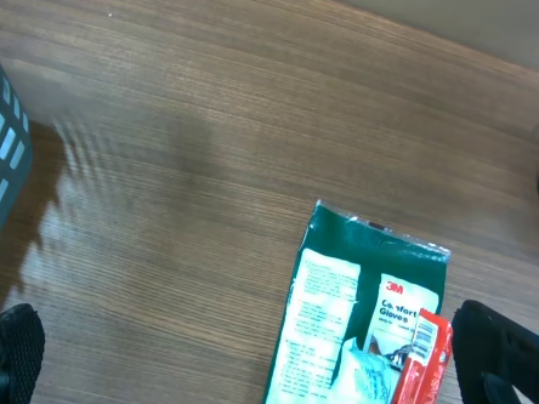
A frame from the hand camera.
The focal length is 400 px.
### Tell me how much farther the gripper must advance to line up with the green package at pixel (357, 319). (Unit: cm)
17.6

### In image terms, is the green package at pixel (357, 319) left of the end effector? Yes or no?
No

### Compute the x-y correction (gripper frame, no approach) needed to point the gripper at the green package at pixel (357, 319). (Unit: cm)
right by 9.2, then down by 17.3

